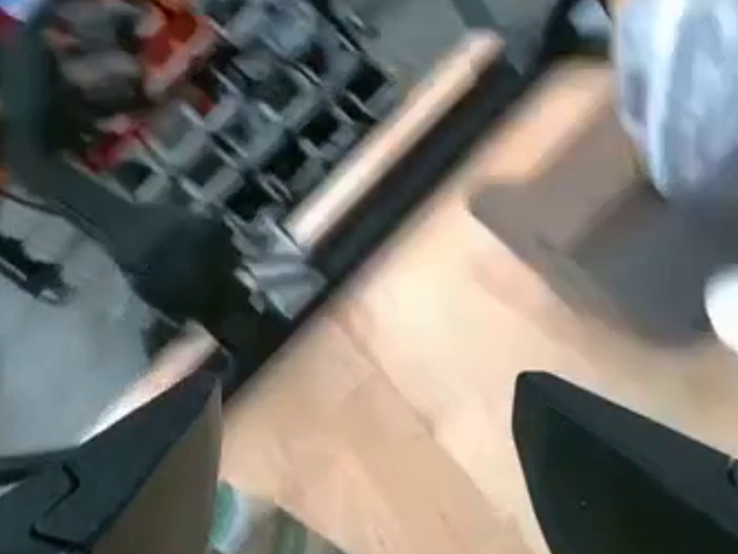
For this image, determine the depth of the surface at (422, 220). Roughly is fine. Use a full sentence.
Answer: Along the camera's viewing axis, the surface at (422, 220) is 62 cm out.
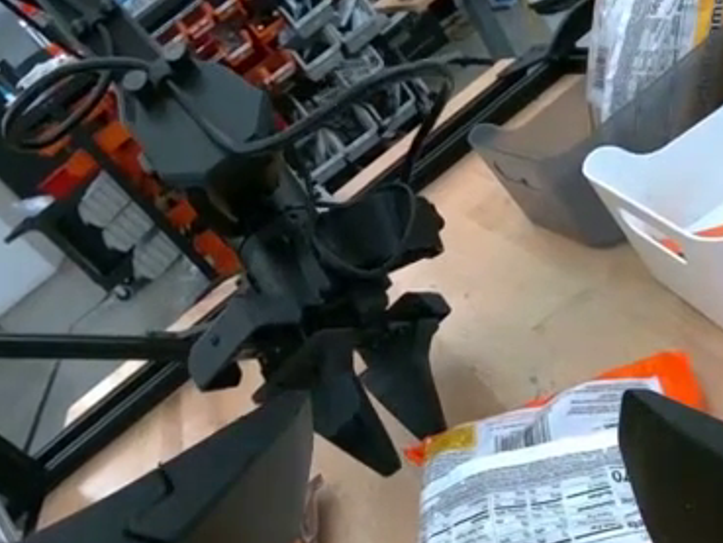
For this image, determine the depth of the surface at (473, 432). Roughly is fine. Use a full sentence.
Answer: Along the camera's viewing axis, the surface at (473, 432) is 31 cm out.
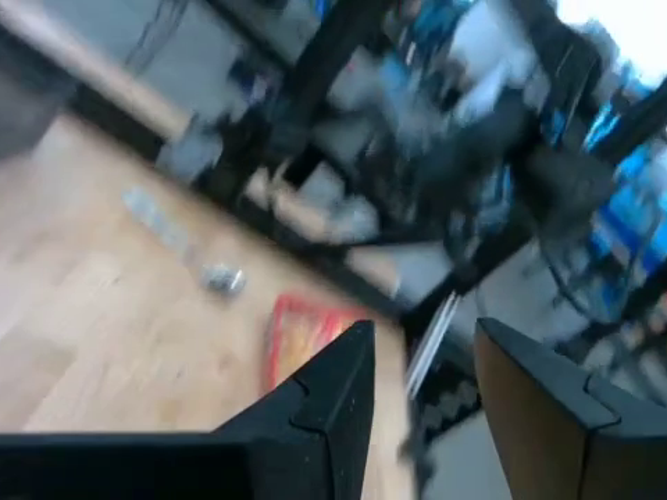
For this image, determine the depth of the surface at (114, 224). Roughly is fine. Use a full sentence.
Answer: Along the camera's viewing axis, the surface at (114, 224) is 50 cm out.
